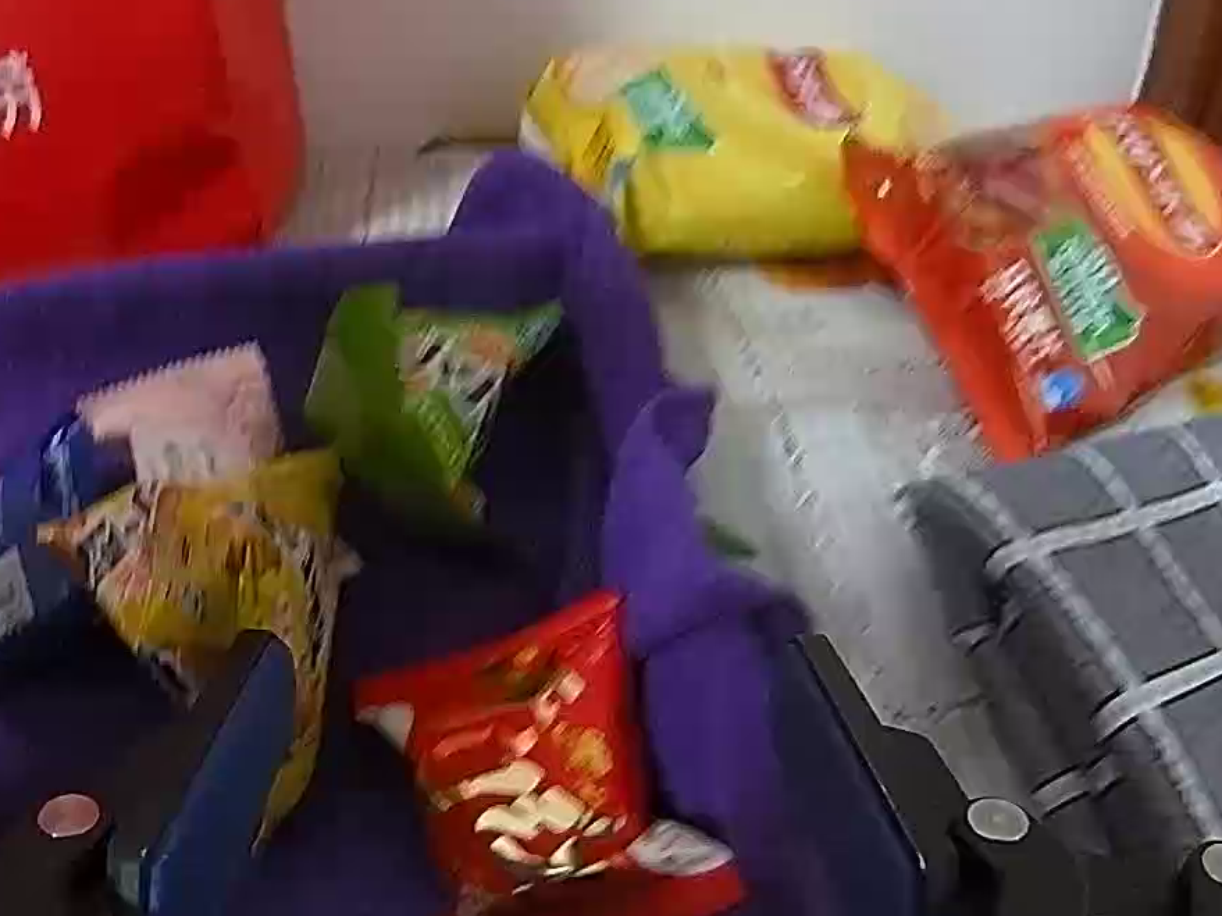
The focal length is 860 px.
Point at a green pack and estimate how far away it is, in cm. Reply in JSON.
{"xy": [403, 391], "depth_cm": 17.2}
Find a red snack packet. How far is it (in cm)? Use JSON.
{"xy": [1075, 259], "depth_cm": 21.6}
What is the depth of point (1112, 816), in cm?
12.3
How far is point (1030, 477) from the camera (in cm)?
17.9
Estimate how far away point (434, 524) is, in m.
0.19
